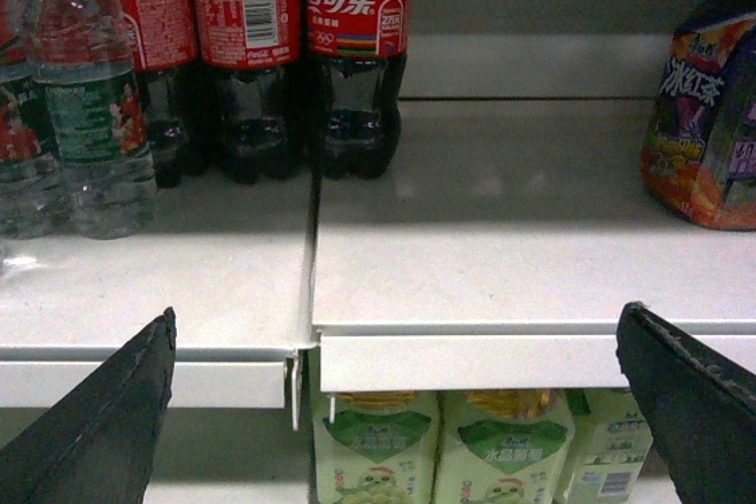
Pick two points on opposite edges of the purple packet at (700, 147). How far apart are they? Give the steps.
True size ≈ 15.5 cm
Opposite edges: (700, 6), (700, 224)
Size in pixels = 224 - 6 = 218 px
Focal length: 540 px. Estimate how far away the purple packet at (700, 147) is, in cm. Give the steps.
Depth = focal length * true size / size in pixels = 540 * 15.5 / 218 = 38.4 cm
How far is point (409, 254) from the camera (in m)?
0.353
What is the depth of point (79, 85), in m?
0.326
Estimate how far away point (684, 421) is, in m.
0.082
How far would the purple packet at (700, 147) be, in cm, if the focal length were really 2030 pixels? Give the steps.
Depth = focal length * true size / size in pixels = 2030 * 15.5 / 218 = 144.3 cm
